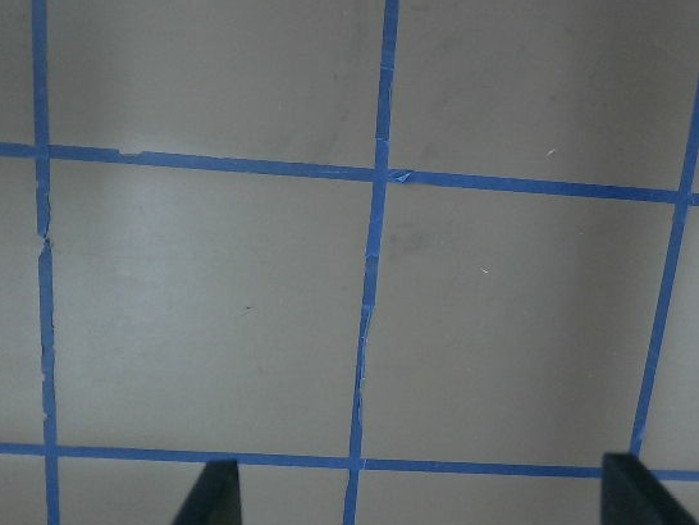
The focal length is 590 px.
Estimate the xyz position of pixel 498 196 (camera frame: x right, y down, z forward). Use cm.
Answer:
(11.3, -5.0, 44.4)

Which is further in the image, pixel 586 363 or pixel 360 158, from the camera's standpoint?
pixel 586 363

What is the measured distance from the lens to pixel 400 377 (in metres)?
0.476

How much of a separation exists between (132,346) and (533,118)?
348 mm

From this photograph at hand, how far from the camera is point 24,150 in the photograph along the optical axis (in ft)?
1.412

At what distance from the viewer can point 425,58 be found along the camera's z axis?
1.382 feet

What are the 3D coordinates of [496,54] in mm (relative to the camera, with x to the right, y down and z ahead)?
(105, -149, 421)

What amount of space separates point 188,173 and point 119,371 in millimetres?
165

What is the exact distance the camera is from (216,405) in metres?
0.478

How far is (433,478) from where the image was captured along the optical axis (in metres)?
0.497

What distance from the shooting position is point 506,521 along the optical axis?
0.507 m

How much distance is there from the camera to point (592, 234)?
452 mm

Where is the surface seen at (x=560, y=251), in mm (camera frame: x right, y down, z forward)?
(163, -8, 455)

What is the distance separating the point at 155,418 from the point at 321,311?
0.158 metres

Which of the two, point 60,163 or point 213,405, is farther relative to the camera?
point 213,405

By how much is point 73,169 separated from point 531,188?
336mm

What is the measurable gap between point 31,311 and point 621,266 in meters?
0.454

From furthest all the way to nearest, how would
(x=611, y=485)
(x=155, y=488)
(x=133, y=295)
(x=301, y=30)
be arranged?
(x=155, y=488) → (x=133, y=295) → (x=301, y=30) → (x=611, y=485)

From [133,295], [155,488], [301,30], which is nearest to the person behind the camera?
[301,30]

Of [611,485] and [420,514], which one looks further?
[420,514]

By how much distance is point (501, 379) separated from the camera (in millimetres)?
478

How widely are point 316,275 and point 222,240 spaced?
76 millimetres

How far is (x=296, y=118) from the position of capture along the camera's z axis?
429 mm
